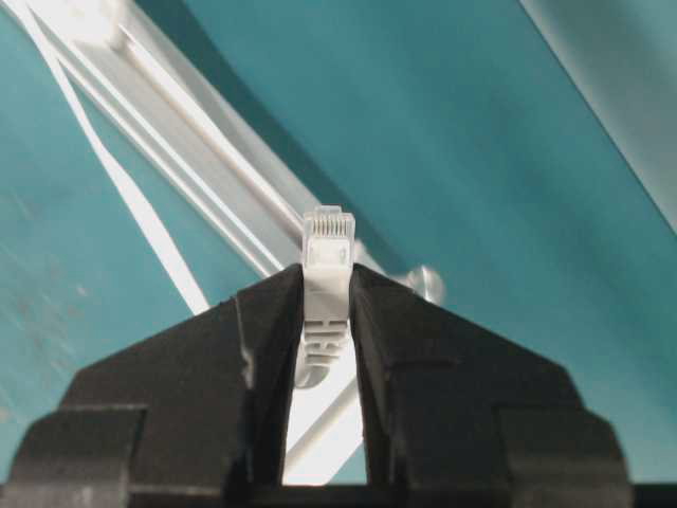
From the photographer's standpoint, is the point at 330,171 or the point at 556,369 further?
the point at 330,171

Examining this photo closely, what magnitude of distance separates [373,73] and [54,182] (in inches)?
5.25

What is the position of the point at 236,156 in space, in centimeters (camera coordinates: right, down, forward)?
(-3.4, -3.8, 24.2)

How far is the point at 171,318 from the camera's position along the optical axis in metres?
0.248

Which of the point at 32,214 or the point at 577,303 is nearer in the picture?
the point at 32,214

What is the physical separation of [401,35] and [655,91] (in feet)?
0.425

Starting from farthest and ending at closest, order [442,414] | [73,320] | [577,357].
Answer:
[577,357] > [73,320] > [442,414]

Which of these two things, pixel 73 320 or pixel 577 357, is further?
pixel 577 357

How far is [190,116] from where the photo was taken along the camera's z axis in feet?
0.818

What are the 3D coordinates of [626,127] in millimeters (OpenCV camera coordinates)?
(139, -65, 327)

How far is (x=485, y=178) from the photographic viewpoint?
29.8 cm

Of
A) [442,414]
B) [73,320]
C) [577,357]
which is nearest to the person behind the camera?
[442,414]

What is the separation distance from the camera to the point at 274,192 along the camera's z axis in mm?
240

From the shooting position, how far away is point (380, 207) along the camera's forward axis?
279mm

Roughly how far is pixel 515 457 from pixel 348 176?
0.215 meters

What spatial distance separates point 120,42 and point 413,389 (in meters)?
0.211

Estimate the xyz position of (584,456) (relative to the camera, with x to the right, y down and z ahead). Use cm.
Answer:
(2.5, 1.9, 6.9)

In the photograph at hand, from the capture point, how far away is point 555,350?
299 millimetres

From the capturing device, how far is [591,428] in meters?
0.073

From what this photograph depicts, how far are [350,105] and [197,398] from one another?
0.721ft

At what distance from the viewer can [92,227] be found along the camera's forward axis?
24.3 cm

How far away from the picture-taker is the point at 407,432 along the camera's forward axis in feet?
0.238

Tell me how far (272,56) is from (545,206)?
136 millimetres
